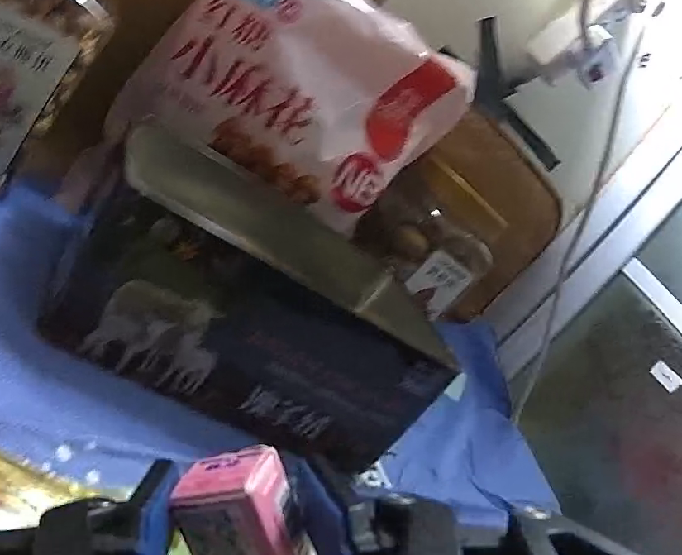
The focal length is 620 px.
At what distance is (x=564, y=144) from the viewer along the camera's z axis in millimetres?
631

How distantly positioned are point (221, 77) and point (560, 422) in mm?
537

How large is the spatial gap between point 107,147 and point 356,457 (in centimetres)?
24.3

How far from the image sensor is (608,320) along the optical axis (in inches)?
26.48

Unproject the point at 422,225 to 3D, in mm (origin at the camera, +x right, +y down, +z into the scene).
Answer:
(64, -41, 477)

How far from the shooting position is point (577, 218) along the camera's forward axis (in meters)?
0.724

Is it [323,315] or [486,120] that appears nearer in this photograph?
[323,315]

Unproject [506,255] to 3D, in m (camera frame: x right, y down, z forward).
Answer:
(0.189, -0.026, 0.684)

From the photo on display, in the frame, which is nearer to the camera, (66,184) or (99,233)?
(99,233)

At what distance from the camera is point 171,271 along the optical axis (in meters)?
0.245

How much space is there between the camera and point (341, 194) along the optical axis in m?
0.417

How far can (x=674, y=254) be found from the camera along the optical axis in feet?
2.107

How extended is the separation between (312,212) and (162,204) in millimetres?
188

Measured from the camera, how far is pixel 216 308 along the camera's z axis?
0.259m

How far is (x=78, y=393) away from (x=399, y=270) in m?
0.298

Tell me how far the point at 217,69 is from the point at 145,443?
0.226 metres

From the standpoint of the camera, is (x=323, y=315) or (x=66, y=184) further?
(x=66, y=184)

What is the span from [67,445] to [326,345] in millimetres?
129

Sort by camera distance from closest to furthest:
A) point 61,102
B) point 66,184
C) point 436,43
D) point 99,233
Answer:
1. point 99,233
2. point 61,102
3. point 66,184
4. point 436,43

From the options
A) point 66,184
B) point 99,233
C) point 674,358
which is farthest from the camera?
point 674,358

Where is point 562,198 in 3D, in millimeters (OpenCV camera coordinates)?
(261, -94, 687)

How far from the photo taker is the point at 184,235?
23.9cm

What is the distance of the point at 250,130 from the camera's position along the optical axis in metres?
0.371
